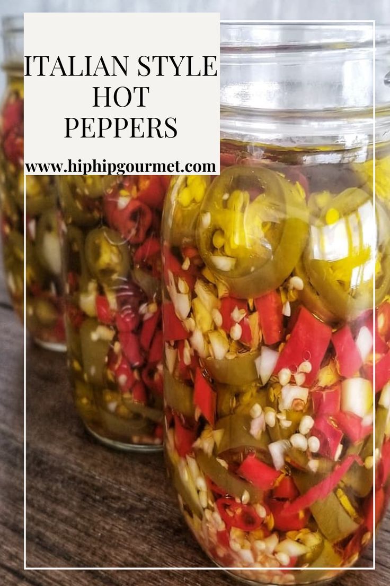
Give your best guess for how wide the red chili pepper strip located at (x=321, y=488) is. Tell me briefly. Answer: The red chili pepper strip located at (x=321, y=488): about 0.005 m.
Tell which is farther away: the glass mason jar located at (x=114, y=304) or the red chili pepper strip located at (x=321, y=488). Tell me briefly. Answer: The glass mason jar lies farther out.
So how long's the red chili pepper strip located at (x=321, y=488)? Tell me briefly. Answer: Roughly 0.030 m.
